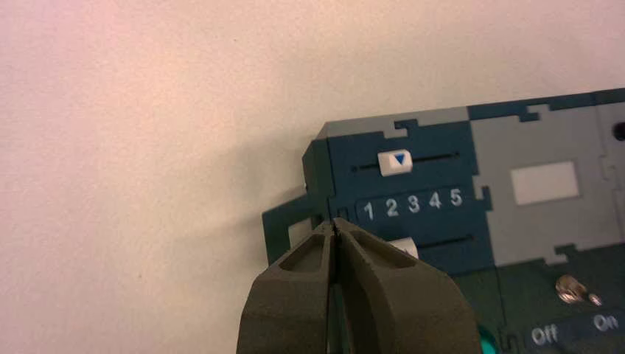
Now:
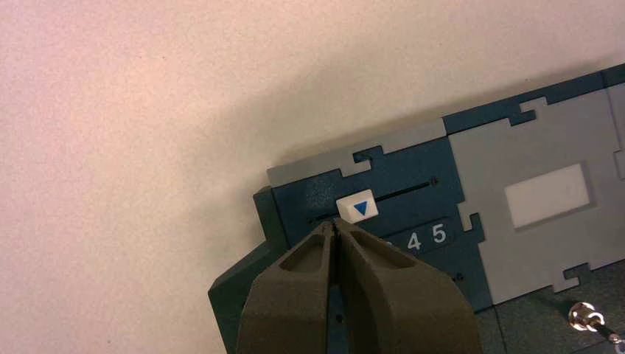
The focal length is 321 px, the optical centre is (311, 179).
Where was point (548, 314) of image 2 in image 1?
[540, 282]
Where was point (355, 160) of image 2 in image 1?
[395, 127]
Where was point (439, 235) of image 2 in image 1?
[456, 198]
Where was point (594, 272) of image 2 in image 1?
[579, 253]
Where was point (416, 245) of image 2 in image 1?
[437, 204]
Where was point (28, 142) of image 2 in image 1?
[109, 89]
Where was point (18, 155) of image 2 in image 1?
[99, 99]
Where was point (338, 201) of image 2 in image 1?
[379, 154]
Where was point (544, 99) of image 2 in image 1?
[547, 105]
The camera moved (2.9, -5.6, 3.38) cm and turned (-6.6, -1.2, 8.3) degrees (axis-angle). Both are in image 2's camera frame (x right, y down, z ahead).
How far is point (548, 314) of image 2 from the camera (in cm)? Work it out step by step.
Match in image 1: (540, 282)
Lens distortion: small
With the camera's turn undone = (540, 282) rotated by (6.6, 1.2, -8.3) degrees = (554, 210)
Parallax in y = 210 - 314 = -104 px
Pixels from centre = 210 - 179 = 31 px
Depth = (focal length * move down - pixels from centre * move ahead) / parallax = (321 * (-5.6) - 31 * 3.38) / (-104) = (-1797.6 - 104.78) / (-104) = -1902.38 / (-104) = 18.3 cm
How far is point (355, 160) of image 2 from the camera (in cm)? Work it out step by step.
Match in image 1: (395, 127)
Lens distortion: small
With the camera's turn undone = (395, 127) rotated by (6.6, 1.2, -8.3) degrees = (393, 75)
Parallax in y = 75 - 160 = -85 px
Pixels from centre = 75 - 179 = -104 px
Depth = (focal length * move down - pixels from centre * move ahead) / parallax = (321 * (-5.6) - (-104) * 3.38) / (-85) = (-1797.6 - (-351.52)) / (-85) = -1446.08 / (-85) = 17.0 cm
